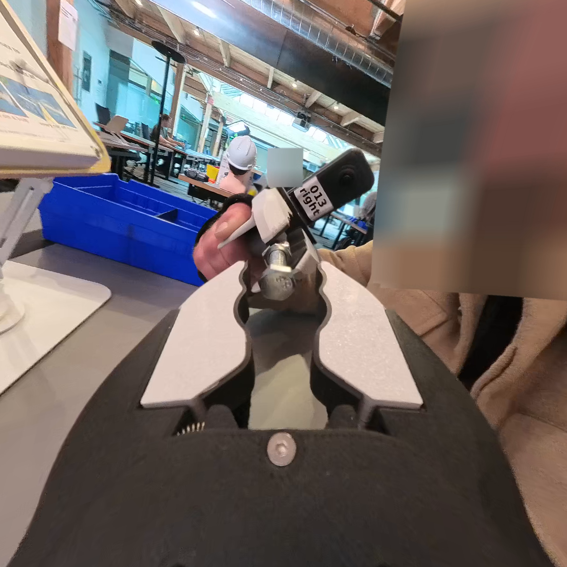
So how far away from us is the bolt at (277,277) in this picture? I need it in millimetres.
It's about 113 mm away.
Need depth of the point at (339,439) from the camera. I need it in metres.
The depth is 0.051 m.
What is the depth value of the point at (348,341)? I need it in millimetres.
Maybe 78 mm.
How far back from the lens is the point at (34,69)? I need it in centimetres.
Estimated at 24.8 cm.
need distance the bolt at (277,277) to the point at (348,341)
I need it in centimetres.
Best guess: 4.8 cm.
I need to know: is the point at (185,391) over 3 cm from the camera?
yes
